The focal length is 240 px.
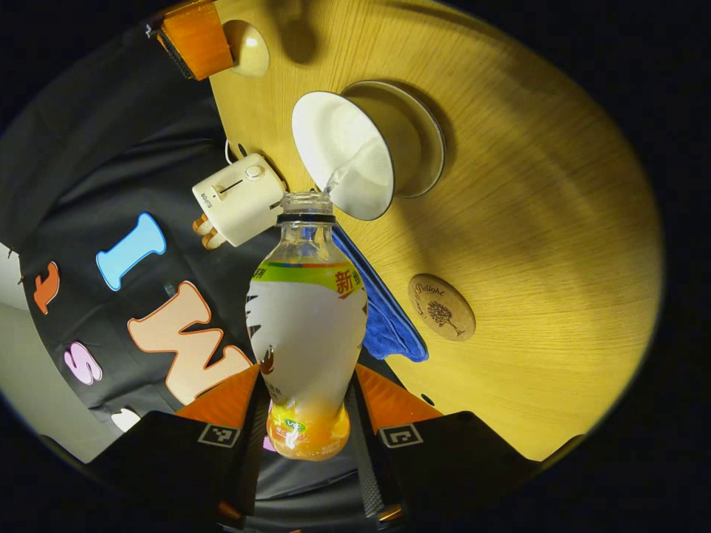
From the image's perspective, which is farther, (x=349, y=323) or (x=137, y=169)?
(x=137, y=169)

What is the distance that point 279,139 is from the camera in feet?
0.995

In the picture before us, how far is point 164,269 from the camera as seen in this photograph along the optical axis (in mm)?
552

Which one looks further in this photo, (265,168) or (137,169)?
(137,169)

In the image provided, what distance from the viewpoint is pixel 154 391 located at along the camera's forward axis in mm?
433

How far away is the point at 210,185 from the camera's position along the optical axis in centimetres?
35.1

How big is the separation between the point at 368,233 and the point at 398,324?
0.564ft

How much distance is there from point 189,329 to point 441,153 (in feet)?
2.342

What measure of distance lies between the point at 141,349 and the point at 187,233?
1.485 ft

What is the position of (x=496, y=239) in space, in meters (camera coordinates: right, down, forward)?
(0.106, -0.023, 0.154)

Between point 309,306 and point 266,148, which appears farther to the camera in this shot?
point 266,148

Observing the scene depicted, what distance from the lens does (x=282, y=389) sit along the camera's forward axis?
0.092m

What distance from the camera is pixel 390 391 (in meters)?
0.102

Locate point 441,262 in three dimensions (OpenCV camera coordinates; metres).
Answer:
(0.085, -0.005, 0.223)

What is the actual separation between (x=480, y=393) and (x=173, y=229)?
90.1cm

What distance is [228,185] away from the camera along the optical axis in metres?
0.362

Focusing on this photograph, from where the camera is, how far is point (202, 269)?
591 millimetres
